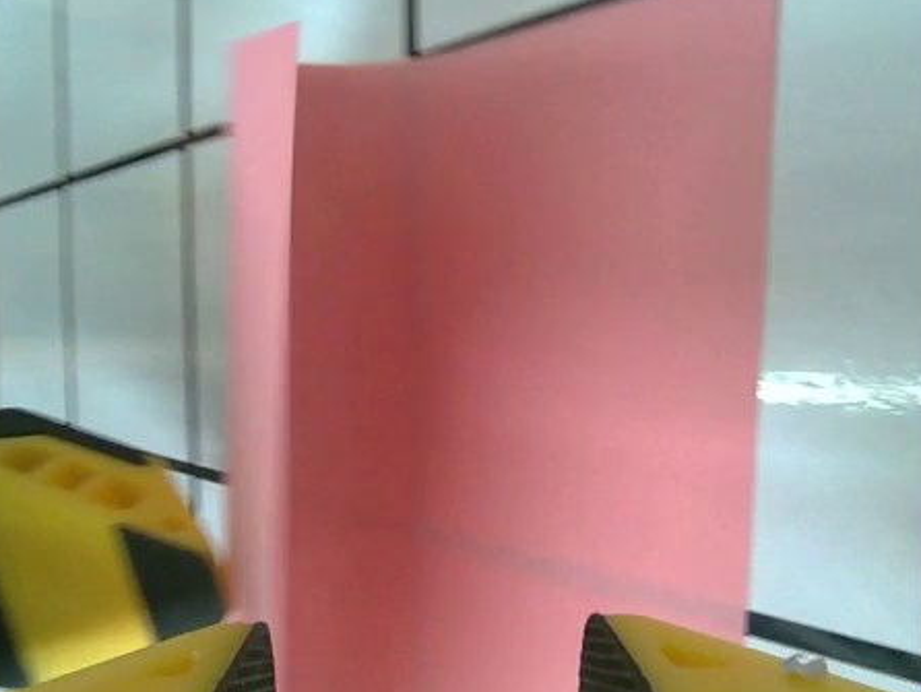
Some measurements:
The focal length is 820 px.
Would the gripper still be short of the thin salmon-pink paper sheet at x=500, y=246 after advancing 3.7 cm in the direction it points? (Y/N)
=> Y
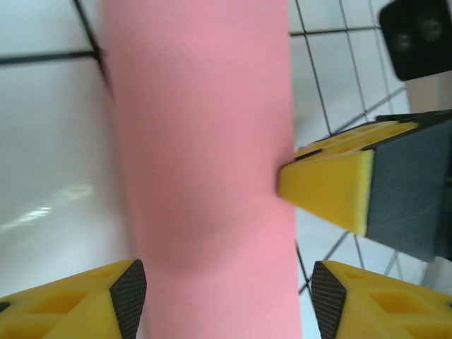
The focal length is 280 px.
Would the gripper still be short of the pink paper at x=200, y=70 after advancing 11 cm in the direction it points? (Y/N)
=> N
